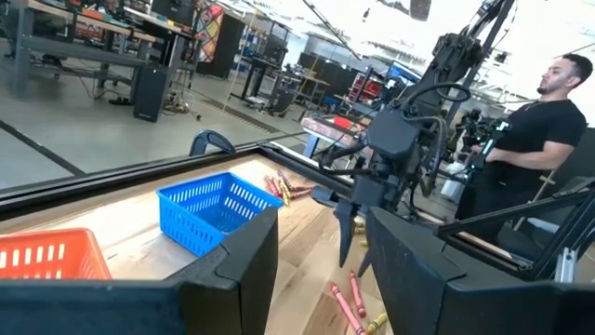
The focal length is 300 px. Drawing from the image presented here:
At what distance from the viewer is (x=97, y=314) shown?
0.034 metres

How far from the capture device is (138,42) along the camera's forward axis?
3508 mm

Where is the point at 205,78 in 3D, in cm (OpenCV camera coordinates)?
(-169.0, -165.4, 543.6)

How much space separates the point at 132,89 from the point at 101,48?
1.817ft

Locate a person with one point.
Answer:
(548, 111)

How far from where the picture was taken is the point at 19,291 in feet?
0.111

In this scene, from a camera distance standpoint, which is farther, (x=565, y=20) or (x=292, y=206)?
(x=565, y=20)

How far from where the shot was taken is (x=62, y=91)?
321.6cm

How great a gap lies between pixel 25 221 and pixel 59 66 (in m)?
3.660

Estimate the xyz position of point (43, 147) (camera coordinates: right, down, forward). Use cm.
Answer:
(-178.8, -15.8, 208.0)

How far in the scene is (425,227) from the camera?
714 millimetres

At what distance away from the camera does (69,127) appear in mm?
2496

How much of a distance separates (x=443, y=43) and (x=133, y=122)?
3330 millimetres

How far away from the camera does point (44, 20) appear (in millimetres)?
2590

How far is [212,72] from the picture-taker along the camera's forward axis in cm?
535.2

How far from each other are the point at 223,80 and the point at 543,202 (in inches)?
211.52

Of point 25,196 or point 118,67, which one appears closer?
point 25,196

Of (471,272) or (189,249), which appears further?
(189,249)
